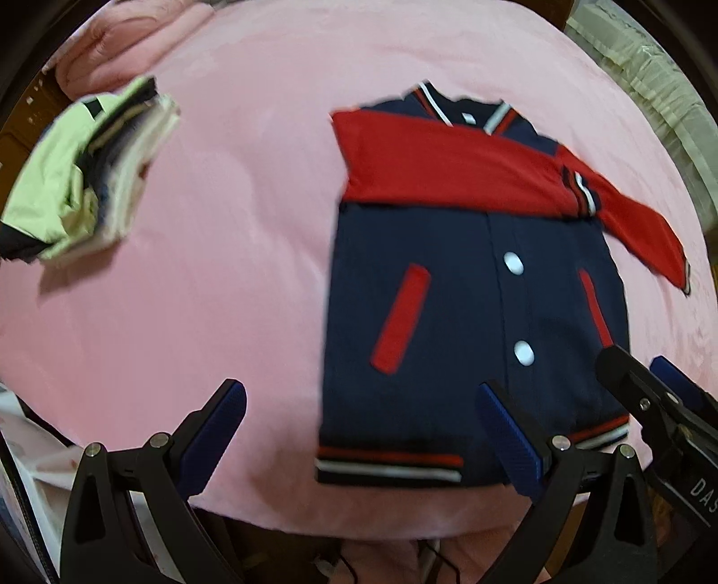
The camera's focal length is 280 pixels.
Which one is closer up, the spot at pixel (x=482, y=127) or the spot at pixel (x=478, y=440)?
Should be the spot at pixel (x=478, y=440).
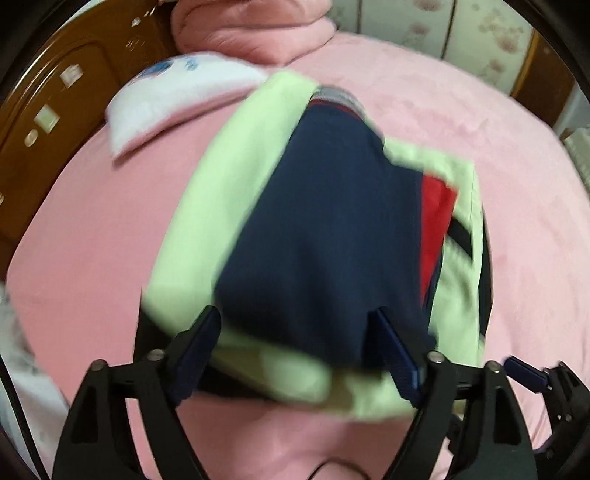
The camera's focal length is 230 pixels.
Which one is closer up, the spot at pixel (x=132, y=132) or the spot at pixel (x=301, y=442)?
Should be the spot at pixel (x=301, y=442).
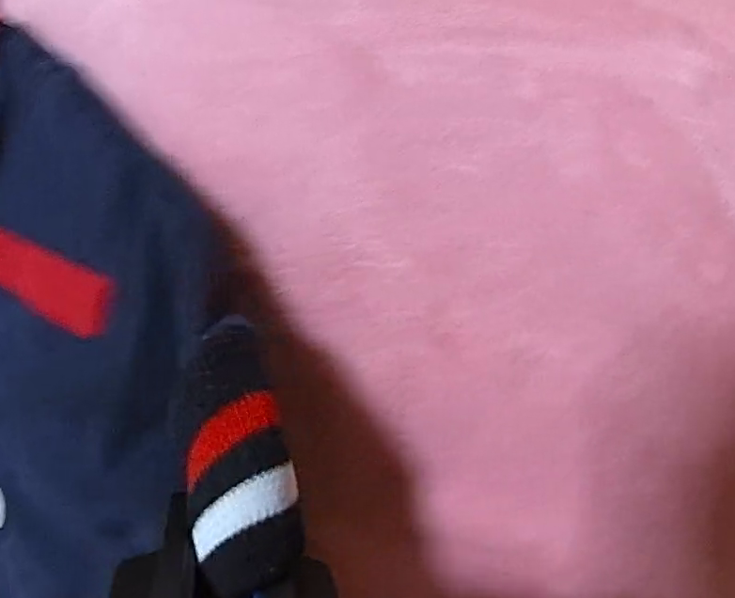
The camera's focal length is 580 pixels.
Which one is closer up, the spot at pixel (x=413, y=6) or the spot at pixel (x=170, y=305)?
Should be the spot at pixel (x=413, y=6).
